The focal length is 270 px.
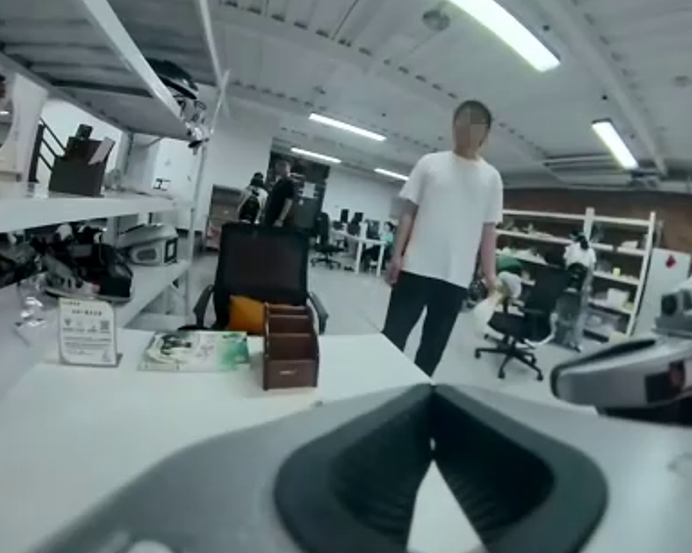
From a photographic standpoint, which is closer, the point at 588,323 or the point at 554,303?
the point at 554,303

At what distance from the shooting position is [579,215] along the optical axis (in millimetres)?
3204

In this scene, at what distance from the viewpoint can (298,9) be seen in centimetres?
190.8

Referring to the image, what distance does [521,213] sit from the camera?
13.629 ft

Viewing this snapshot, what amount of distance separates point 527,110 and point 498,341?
2.873m

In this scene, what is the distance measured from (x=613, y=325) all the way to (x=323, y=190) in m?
5.480

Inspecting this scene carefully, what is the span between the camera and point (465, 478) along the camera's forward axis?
0.078 meters

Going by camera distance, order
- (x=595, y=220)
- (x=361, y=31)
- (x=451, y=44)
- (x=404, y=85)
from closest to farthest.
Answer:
(x=451, y=44), (x=361, y=31), (x=404, y=85), (x=595, y=220)

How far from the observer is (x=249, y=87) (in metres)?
3.902

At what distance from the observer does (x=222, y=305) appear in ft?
4.667

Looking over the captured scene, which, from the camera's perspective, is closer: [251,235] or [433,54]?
[251,235]

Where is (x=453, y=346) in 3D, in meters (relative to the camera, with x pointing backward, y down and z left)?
(-2.589, 0.741, -1.058)

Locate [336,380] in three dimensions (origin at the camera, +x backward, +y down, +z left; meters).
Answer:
(-0.566, 0.218, 0.026)

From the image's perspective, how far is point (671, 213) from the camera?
1998 millimetres

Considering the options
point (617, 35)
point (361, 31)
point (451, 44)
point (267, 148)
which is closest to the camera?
point (617, 35)

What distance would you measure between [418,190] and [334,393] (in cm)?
109.7

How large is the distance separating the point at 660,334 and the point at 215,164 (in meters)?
6.088

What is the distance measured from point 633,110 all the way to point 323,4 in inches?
120.13

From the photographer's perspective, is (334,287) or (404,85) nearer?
(404,85)

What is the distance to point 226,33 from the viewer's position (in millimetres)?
2439

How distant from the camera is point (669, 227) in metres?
2.030

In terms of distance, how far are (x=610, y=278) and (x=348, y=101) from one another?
4.728m

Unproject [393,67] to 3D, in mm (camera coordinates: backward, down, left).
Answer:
(-2500, -2323, -410)
